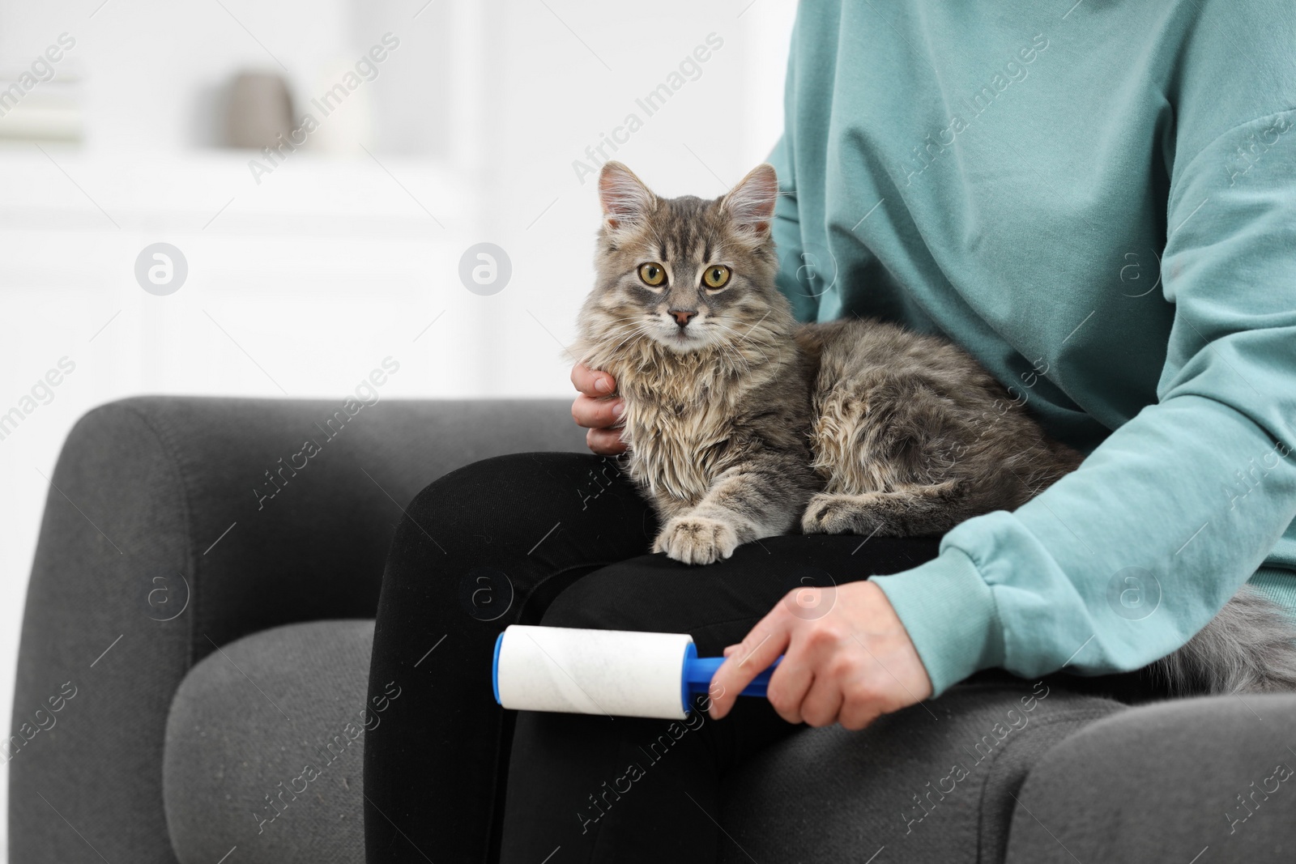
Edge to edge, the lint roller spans 1.9 inches.
